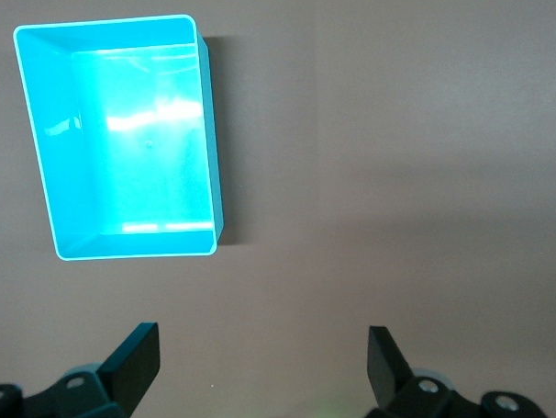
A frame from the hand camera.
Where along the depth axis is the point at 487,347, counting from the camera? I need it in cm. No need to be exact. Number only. 63
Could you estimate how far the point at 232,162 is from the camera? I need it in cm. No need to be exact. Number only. 59
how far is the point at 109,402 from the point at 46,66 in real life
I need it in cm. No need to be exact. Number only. 57
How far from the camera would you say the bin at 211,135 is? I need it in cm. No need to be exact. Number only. 54
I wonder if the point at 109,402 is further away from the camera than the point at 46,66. no
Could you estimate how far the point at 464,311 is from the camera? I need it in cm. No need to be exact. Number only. 62
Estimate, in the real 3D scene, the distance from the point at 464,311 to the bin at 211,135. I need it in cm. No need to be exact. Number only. 53
